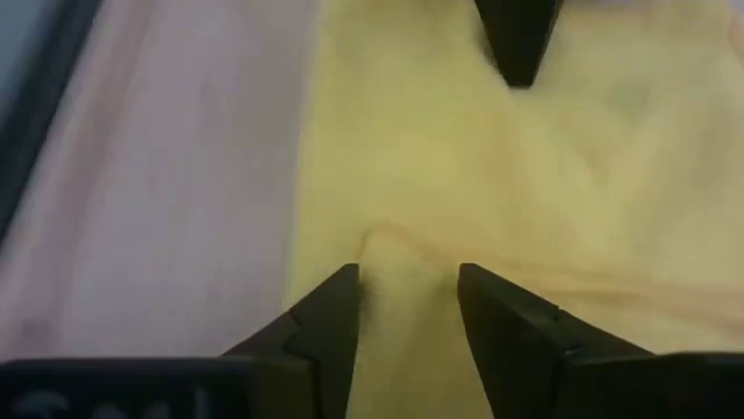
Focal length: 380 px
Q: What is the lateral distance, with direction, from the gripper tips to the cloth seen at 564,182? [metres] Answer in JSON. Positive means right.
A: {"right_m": 0.061}
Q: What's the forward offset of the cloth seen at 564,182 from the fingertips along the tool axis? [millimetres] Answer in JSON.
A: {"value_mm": 40}
